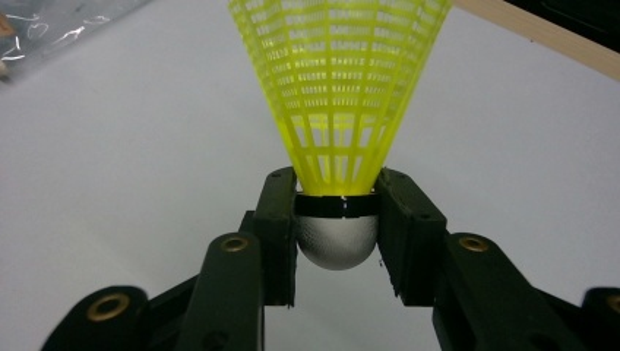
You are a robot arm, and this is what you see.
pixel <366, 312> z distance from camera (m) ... 0.187
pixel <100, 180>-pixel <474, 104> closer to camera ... pixel <100, 180>
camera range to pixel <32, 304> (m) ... 0.171
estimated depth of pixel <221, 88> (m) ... 0.253
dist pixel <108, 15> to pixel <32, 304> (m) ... 0.238
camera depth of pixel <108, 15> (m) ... 0.277
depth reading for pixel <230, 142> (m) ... 0.231
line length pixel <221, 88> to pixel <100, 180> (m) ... 0.109
